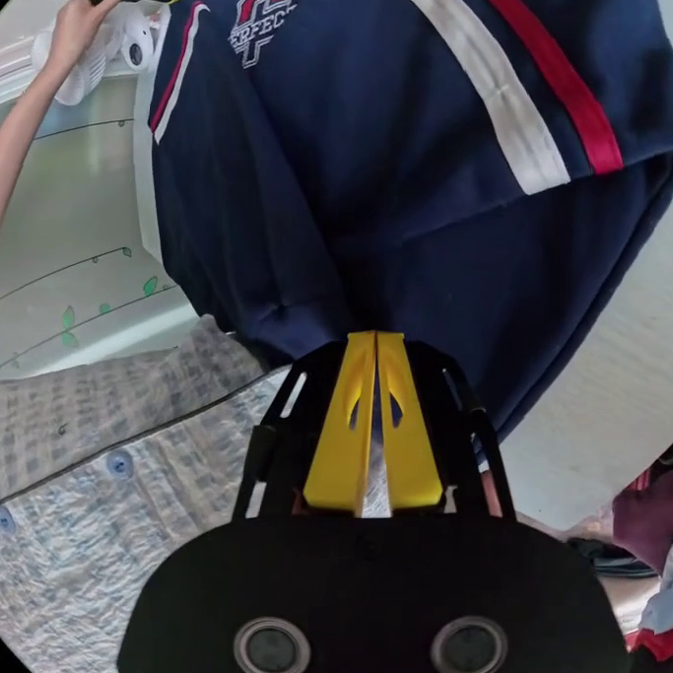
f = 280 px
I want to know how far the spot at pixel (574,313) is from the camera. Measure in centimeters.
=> Approximately 8.7 cm.
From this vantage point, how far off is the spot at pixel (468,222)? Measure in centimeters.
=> Approximately 10.8 cm.
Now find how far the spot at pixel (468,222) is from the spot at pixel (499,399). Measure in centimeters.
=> Approximately 9.2 cm.
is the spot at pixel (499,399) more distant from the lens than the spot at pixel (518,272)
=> Yep.
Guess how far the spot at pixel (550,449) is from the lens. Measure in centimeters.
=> Approximately 12.8 cm.
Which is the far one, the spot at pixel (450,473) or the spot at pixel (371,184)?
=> The spot at pixel (371,184).
